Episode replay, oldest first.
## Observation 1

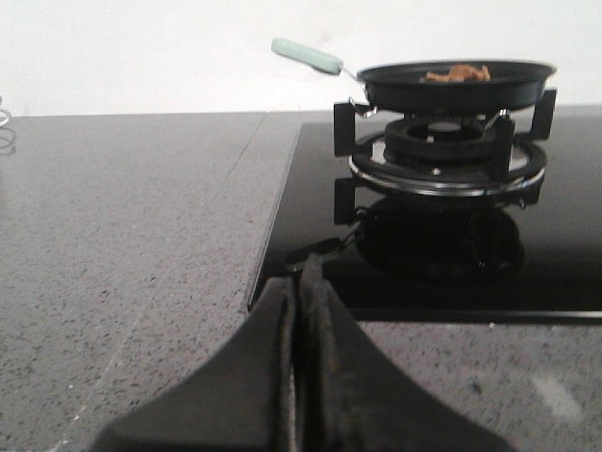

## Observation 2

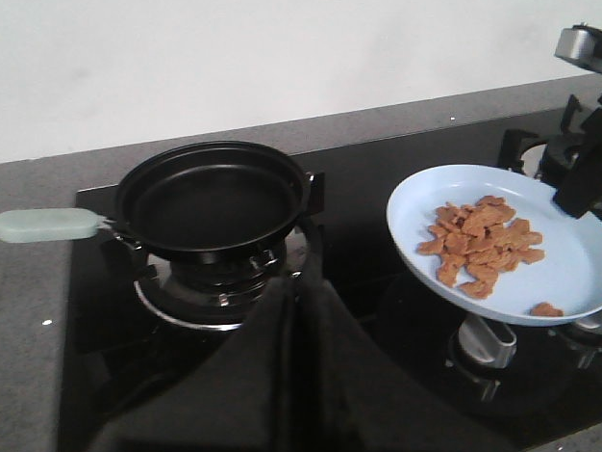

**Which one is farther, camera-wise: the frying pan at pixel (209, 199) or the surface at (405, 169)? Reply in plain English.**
I'd go with the surface at (405, 169).

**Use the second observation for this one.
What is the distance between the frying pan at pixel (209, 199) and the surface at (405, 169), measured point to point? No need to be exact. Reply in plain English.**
It's about 27 cm.

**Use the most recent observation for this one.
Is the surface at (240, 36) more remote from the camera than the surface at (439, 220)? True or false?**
True

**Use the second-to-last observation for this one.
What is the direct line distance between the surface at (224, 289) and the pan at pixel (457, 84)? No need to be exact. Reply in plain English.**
Roughly 22 cm in a straight line.

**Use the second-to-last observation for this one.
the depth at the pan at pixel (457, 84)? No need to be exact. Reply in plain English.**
Maybe 34 cm.

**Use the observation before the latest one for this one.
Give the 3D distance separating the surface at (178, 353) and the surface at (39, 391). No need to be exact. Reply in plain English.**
~6 cm

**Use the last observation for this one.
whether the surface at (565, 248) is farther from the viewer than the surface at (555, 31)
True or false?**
False

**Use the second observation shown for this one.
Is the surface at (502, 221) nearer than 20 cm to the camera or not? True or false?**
False

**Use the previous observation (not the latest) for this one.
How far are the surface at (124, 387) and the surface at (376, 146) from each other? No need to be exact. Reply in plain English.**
My estimate is 32 cm.

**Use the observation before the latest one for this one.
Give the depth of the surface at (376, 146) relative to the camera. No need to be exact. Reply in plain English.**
Looks like 46 cm.

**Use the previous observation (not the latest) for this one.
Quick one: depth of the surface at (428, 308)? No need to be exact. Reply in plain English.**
Roughly 25 cm.

